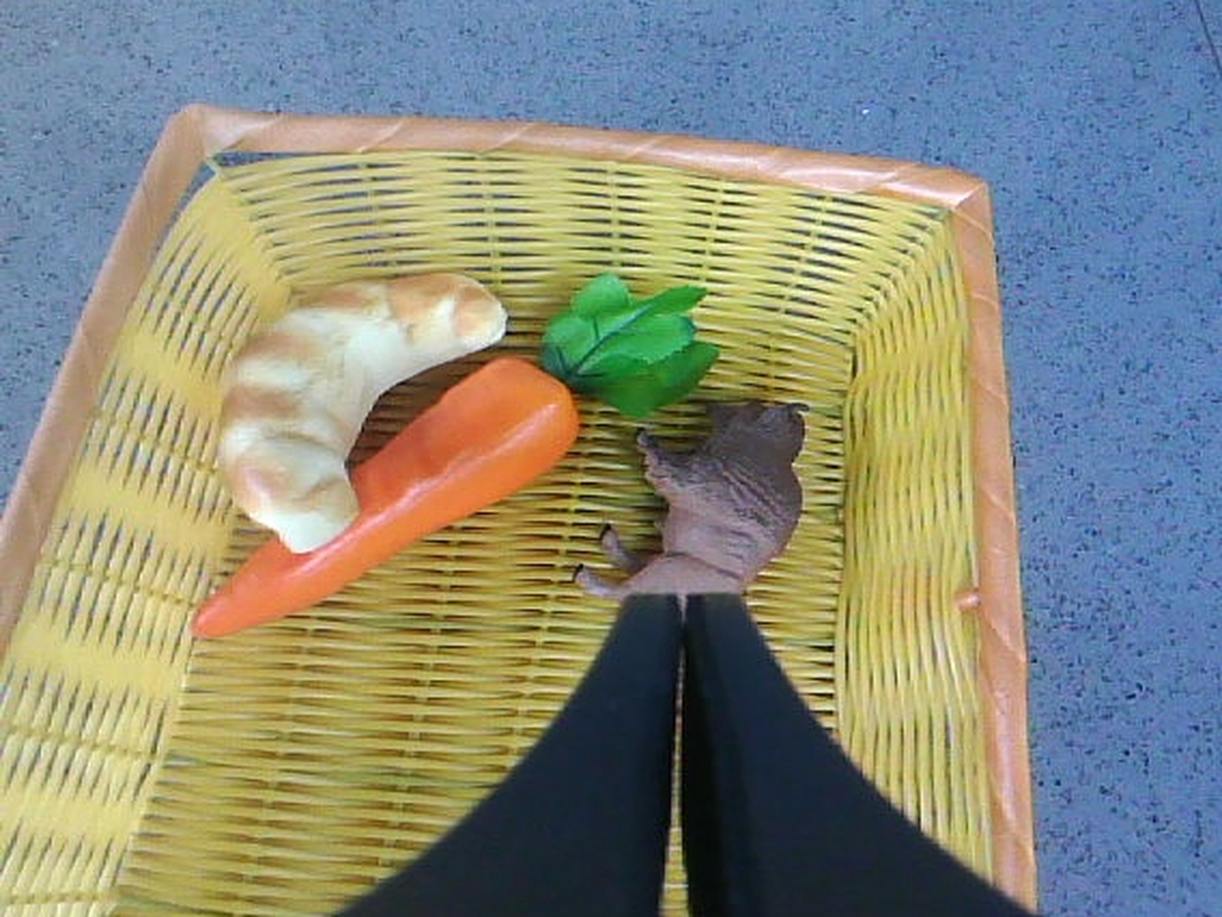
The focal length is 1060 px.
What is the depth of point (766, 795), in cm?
7.3
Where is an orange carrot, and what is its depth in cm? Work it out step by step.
Pixel: (504, 427)
Endpoints: (194, 632), (564, 385)
Apparent size = sqrt((564 - 194)**2 + (632 - 385)**2) = 445 px
Real size ~ 14.3 cm
Distance = focal length * real size / apparent size = 1060 * 14.3 / 445 = 34.1 cm
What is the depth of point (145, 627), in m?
0.33
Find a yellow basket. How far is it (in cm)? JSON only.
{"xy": [207, 793], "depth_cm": 33.4}
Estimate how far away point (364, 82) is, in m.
0.46
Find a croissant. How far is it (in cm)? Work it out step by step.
Pixel: (304, 386)
Endpoints: (239, 505), (427, 273)
Apparent size = sqrt((427 - 239)**2 + (505 - 273)**2) = 299 px
Real size ~ 10.3 cm
Distance = focal length * real size / apparent size = 1060 * 10.3 / 299 = 36.5 cm
